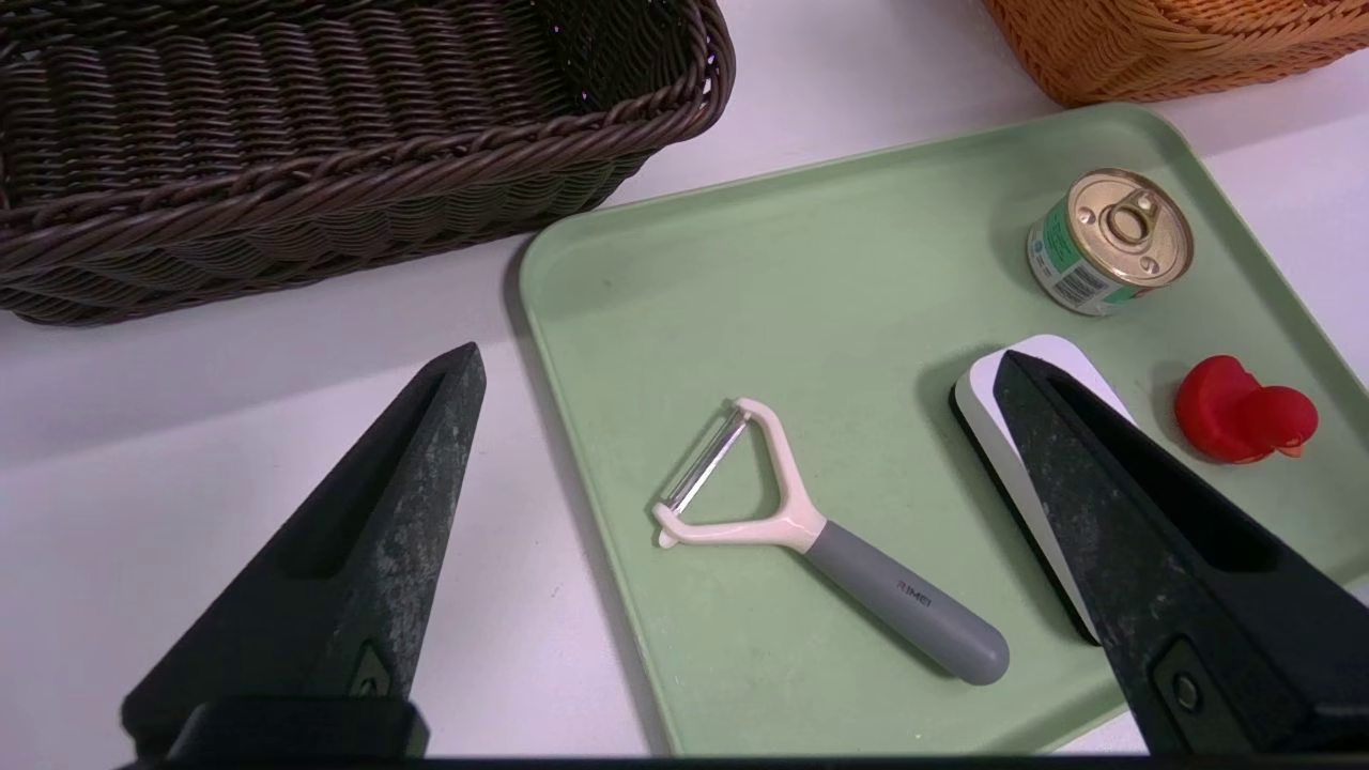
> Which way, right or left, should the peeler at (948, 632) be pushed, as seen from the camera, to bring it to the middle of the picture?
Left.
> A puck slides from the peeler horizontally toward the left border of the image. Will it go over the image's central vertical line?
Yes.
